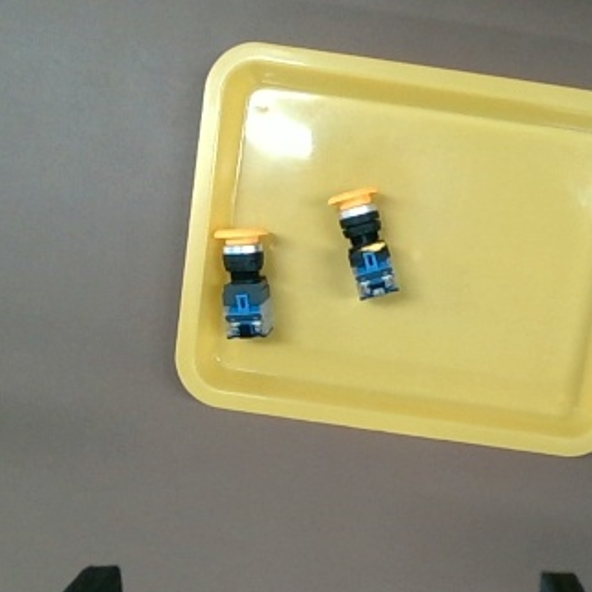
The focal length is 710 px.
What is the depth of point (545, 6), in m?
0.522
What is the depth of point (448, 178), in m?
0.537
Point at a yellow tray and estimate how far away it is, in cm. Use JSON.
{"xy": [508, 308], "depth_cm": 54.7}
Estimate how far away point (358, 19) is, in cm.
52.4
